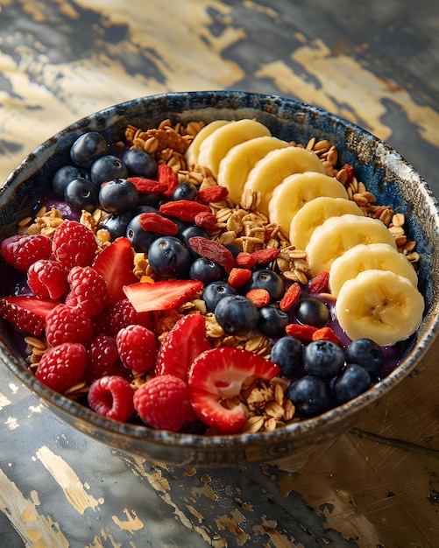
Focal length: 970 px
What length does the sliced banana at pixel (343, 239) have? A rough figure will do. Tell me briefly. About 0.03 m.
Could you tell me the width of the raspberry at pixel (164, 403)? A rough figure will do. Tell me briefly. Somewhere near 0.02 m.
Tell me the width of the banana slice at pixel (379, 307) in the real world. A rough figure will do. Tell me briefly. Something like 0.03 m.
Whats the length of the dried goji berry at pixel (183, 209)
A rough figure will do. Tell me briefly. My estimate is 0.02 m.
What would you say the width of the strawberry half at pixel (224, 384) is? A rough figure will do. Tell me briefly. Something like 0.03 m.
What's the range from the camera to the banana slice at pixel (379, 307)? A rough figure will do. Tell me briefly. Somewhere near 0.35 m.
